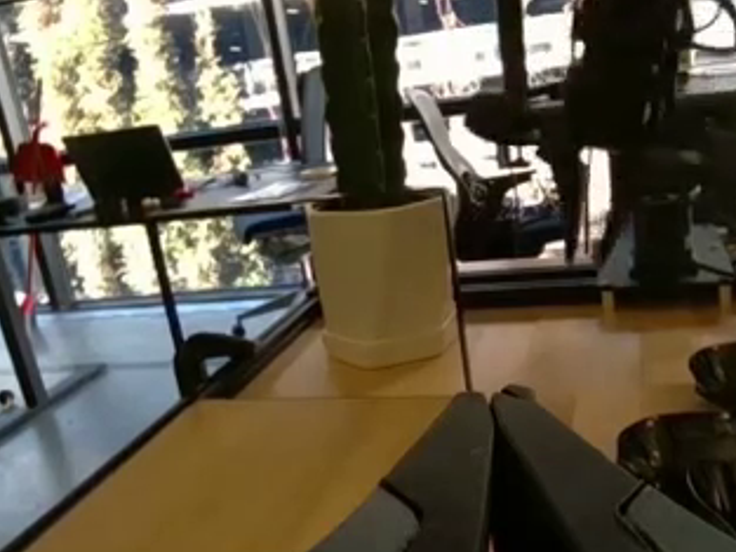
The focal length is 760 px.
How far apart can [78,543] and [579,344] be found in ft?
1.383

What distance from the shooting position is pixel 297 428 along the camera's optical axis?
0.483 meters

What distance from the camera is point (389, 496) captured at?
0.071 meters

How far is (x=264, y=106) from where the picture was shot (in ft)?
10.970

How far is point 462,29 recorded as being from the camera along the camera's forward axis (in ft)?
10.000

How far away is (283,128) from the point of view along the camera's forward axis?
3350 mm

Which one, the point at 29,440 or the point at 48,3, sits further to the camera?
the point at 48,3

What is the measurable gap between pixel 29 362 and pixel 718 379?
2.514 m

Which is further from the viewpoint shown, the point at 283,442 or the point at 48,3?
the point at 48,3

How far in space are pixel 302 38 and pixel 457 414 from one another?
3.289m

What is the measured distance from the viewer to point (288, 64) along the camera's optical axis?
3261 mm

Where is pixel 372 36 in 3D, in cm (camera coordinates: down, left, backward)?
(-18.8, -0.5, -60.1)

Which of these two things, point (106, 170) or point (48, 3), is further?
point (48, 3)

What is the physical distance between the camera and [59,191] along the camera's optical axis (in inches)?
92.83

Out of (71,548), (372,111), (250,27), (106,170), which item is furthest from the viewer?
(250,27)

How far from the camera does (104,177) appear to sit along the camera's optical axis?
2.114 meters

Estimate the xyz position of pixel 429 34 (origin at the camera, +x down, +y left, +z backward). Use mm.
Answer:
(-978, -252, -3087)

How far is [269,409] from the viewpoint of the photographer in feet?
1.701

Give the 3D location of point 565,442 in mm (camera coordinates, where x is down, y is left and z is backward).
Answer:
(18, -22, -82)

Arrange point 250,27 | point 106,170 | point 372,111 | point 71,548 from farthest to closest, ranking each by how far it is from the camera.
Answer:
point 250,27 > point 106,170 > point 372,111 > point 71,548

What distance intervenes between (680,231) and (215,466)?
483 millimetres

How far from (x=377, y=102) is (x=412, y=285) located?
0.151 m

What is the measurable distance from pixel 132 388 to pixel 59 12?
1785mm
